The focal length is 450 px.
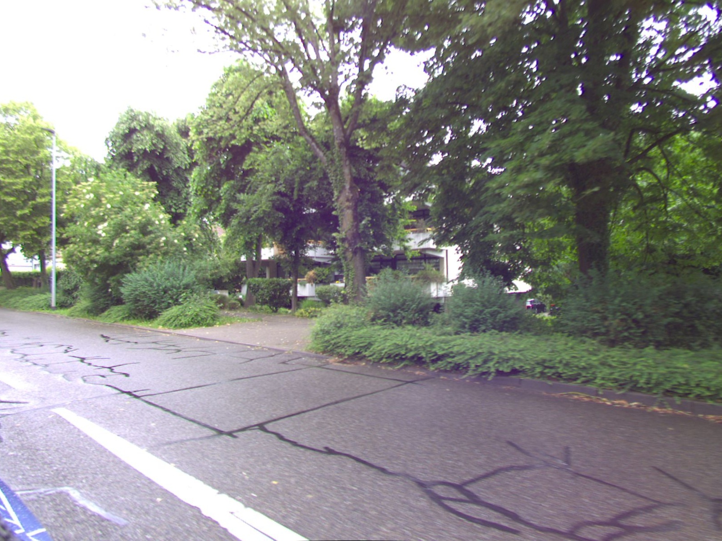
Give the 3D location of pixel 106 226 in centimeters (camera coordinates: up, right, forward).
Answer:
(155, -914, 1602)

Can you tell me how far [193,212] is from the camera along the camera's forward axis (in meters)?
21.7

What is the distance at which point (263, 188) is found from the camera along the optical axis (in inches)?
689

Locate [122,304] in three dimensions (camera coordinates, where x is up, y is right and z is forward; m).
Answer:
(-1.40, -9.99, 18.74)

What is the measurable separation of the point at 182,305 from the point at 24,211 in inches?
553

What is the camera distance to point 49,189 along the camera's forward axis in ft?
80.9

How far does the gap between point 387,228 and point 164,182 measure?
554 inches

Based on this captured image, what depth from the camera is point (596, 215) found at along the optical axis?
11.7m

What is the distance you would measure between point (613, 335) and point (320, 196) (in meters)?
12.1

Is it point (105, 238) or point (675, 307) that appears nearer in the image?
point (675, 307)

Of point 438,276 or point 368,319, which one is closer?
point 368,319

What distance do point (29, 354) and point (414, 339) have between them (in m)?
7.71

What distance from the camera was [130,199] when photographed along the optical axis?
17.7 m

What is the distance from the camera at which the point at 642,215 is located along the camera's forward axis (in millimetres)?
15444

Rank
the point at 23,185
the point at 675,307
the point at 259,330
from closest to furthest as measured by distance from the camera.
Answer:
the point at 675,307 → the point at 259,330 → the point at 23,185

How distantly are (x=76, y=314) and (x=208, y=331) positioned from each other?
8.37 metres

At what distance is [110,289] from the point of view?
58.0 ft

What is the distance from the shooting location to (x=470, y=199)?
13.4 m

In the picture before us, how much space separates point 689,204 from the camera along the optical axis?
16885mm

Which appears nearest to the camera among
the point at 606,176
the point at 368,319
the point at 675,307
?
the point at 675,307

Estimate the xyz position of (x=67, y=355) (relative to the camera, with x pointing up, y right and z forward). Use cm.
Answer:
(-166, -587, 895)

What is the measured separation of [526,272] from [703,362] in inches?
482

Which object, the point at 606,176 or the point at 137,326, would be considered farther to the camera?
the point at 137,326
